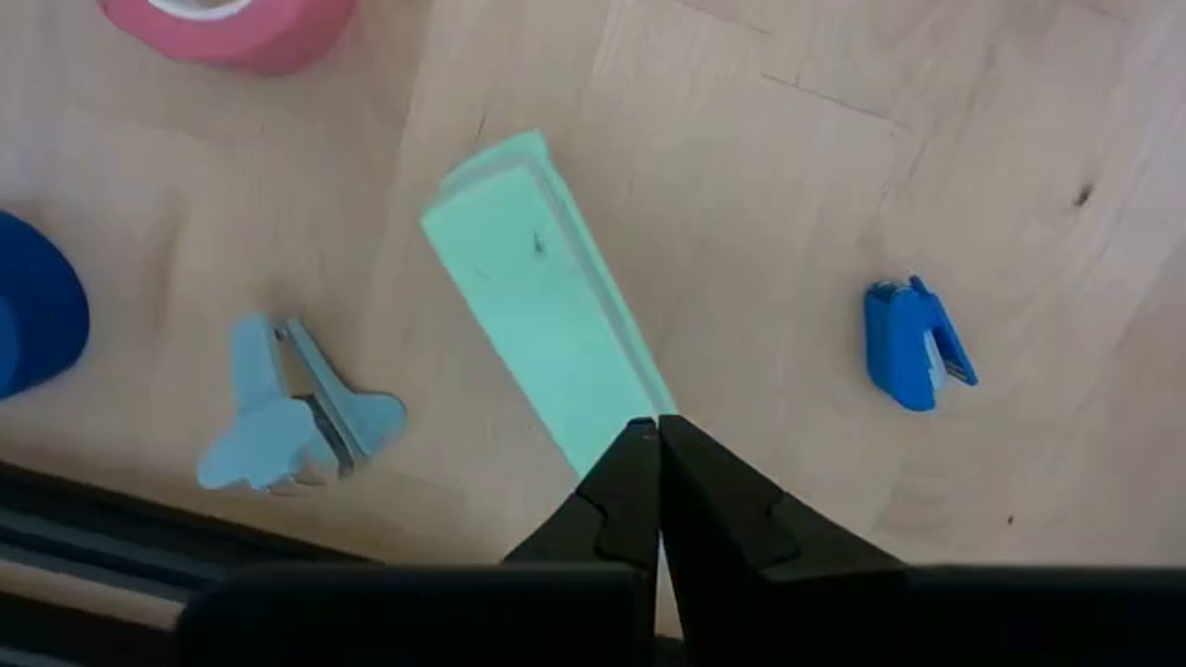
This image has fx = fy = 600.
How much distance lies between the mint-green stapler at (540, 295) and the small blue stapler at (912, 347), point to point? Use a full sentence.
The Euclidean distance from the mint-green stapler at (540, 295) to the small blue stapler at (912, 347) measures 11.1 cm.
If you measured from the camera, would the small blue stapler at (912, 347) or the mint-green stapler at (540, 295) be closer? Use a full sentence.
When the small blue stapler at (912, 347) and the mint-green stapler at (540, 295) are compared by distance to the camera, the closer is the mint-green stapler.
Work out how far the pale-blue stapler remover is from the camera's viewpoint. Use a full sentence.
The image puts the pale-blue stapler remover at a depth of 16.0 cm.
